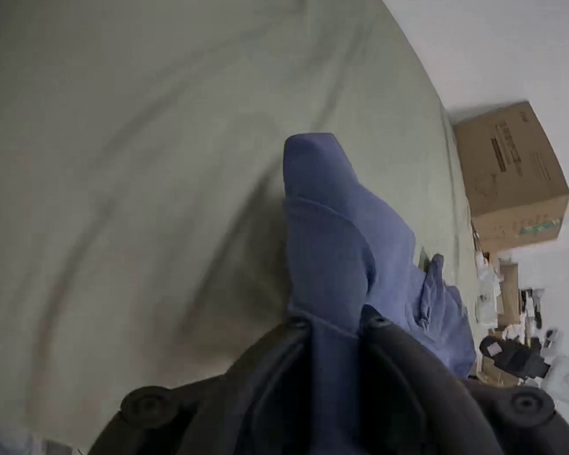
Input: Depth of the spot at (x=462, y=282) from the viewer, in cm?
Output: 51.2 cm
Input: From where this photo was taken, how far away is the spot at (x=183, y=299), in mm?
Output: 114 mm
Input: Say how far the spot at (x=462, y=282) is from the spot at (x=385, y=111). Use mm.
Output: 480 mm
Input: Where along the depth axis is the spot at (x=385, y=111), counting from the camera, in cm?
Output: 34.0 cm
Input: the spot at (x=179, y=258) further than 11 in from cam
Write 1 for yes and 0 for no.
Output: 0
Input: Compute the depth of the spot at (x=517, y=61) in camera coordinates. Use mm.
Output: 582 mm
